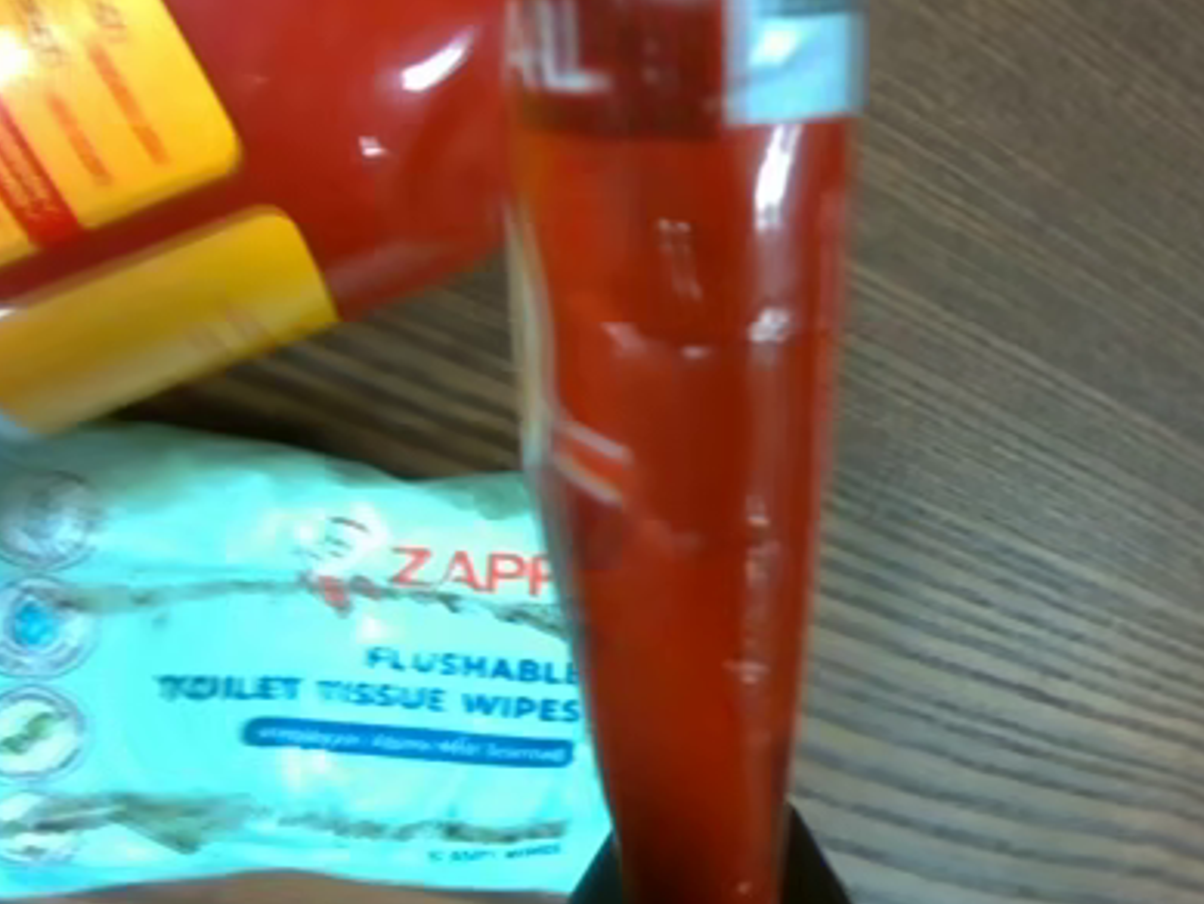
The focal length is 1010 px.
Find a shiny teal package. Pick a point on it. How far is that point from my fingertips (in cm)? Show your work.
Where the fingertips would meet: at (709, 849), depth ≈ 9.5 cm
Shiny teal package: at (230, 651), depth ≈ 14.4 cm
Forward = object depth − fingertip depth = 14.4 − 9.5 = 4.9 cm
Right of the fingertips ≈ -6.9 cm
Down from the fingertips ≈ -1.0 cm
Total distance = √(forward² + right² + down²) = √(4.9² + (-6.9)² + (-1.0)²) = 8.5 cm
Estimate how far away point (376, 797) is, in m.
0.15
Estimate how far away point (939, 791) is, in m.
0.22
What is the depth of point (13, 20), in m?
0.10
